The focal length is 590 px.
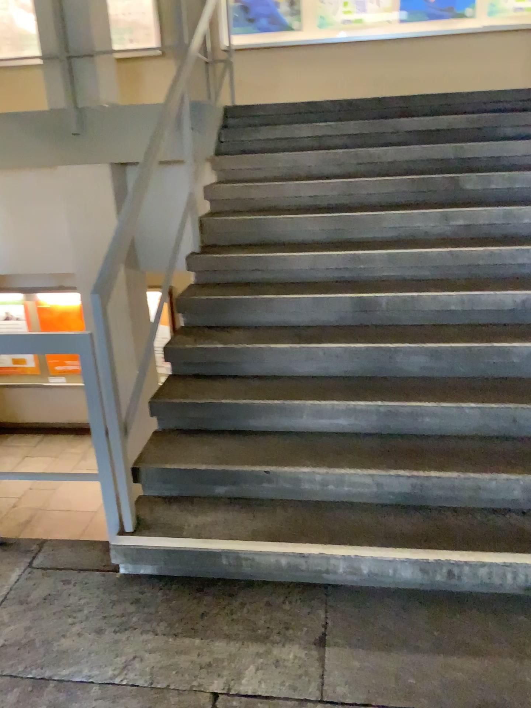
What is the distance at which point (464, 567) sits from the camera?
2.05 m

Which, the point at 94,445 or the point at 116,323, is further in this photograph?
the point at 116,323

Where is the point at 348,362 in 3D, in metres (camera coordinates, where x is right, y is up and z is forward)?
(0.39, -0.07, 2.74)

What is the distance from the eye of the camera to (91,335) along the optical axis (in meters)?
2.04

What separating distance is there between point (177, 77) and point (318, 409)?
1.91 meters

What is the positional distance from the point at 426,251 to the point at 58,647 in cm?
252

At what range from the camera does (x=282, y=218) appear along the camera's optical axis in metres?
3.46

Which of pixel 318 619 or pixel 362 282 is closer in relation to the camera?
pixel 318 619

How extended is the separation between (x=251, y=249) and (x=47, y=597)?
80.8 inches

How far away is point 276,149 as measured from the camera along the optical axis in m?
3.94

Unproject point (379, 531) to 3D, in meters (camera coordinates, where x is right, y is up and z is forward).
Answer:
(0.43, -0.69, 2.20)

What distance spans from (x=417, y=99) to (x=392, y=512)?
3.12 meters

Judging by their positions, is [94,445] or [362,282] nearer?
[94,445]

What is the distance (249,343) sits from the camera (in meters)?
2.88

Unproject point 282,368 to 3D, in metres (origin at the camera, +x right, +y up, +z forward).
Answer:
(0.08, -0.10, 2.77)

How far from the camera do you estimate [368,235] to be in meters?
3.33

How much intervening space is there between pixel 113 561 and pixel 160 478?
371 millimetres

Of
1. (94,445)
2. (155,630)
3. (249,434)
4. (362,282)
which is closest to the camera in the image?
(155,630)

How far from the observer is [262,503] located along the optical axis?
2.39 m

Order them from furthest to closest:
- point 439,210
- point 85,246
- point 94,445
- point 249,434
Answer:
1. point 85,246
2. point 439,210
3. point 249,434
4. point 94,445

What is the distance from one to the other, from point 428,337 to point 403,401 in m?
0.44

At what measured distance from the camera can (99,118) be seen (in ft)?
13.0

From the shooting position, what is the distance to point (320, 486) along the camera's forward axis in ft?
7.68
